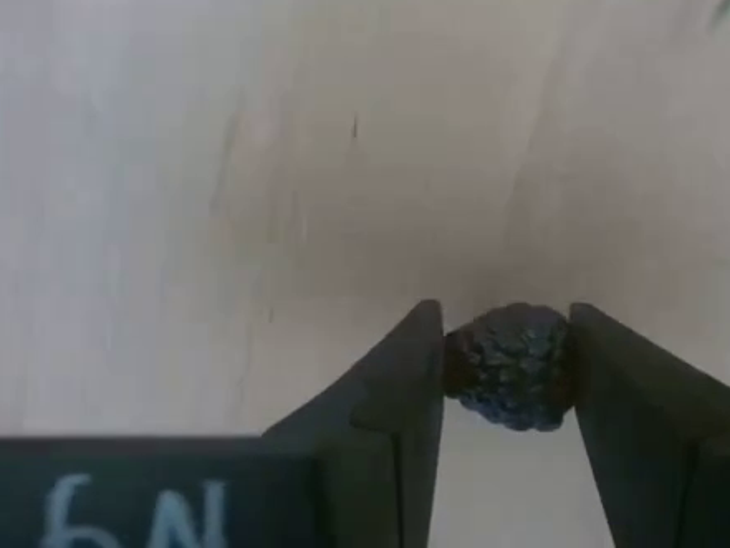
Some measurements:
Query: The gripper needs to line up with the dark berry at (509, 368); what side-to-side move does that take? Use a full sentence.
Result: The left-right offset of the dark berry at (509, 368) with respect to the end effector is 1 millimeter to the right.
